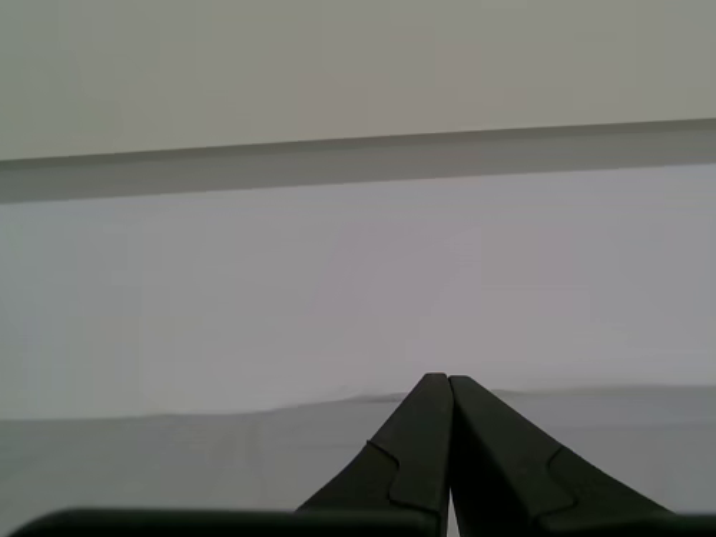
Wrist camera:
> Seen from the camera, which is farther off, pixel <426, 85> or pixel <307, 294>?
(A) pixel <307, 294>
(B) pixel <426, 85>
(A)
> Seen from the camera, which is farther off, pixel <205, 95> or pixel <543, 420>?
(A) pixel <205, 95>
(B) pixel <543, 420>
(B)
> i need the depth for pixel <57, 274>
(A) 329mm
(B) 539mm
(B)
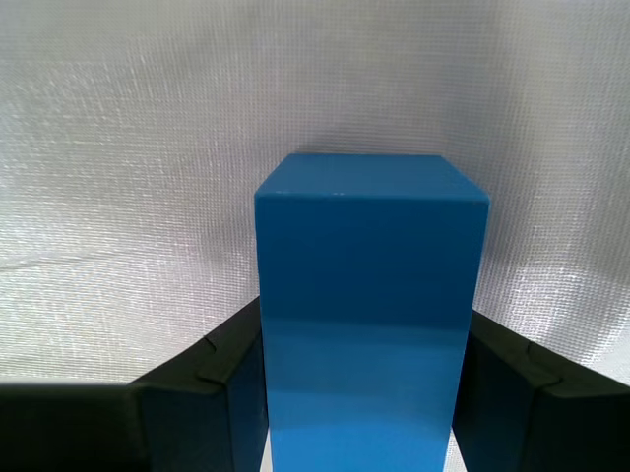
> Seen from the camera, which is farther off, pixel <370, 381> or pixel <102, 285>?
(A) pixel <370, 381>
(B) pixel <102, 285>
(B)
> Seen from the camera, which is farther off, pixel <157, 373> or pixel <191, 146>?
(A) pixel <157, 373>
(B) pixel <191, 146>
(B)
> i need the depth for pixel <515, 192>
(A) 46mm
(B) 95mm
(B)
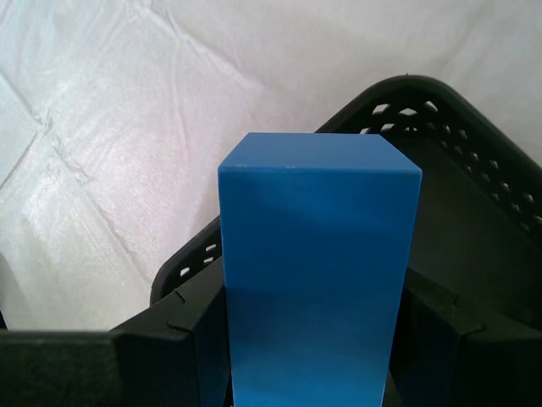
> Seen from the camera, which is farther off, pixel <108, 72> or pixel <404, 69>?
(A) pixel <404, 69>
(B) pixel <108, 72>
(B)
> Seen from the camera, which is farther off, pixel <238, 23> or pixel <273, 302>?
(A) pixel <273, 302>
(B) pixel <238, 23>
(B)
> i need the depth for pixel <82, 134>
(A) 155mm
(B) 695mm
(C) 1470mm
(D) 328mm
(D)
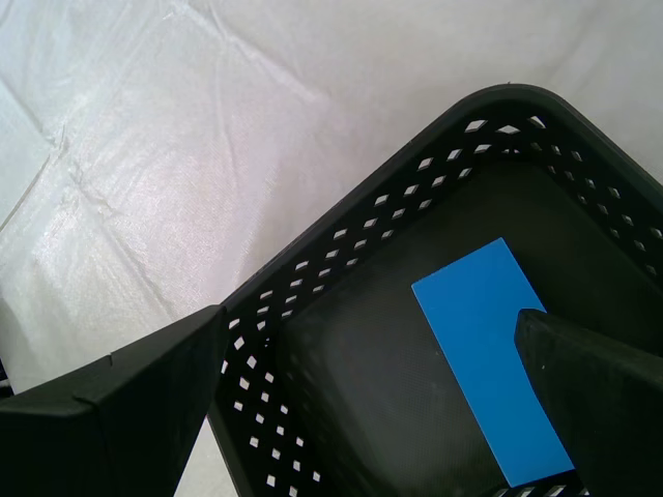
> Seen from the camera, which is farther off, pixel <150, 352> or pixel <359, 83>?
(A) pixel <359, 83>
(B) pixel <150, 352>
(A)
> Seen from the camera, which is farther off, pixel <36, 194> or pixel <540, 91>?
(A) pixel <540, 91>
(B) pixel <36, 194>
(B)
> i need the depth for pixel <130, 61>
(A) 152mm
(B) 332mm
(B)
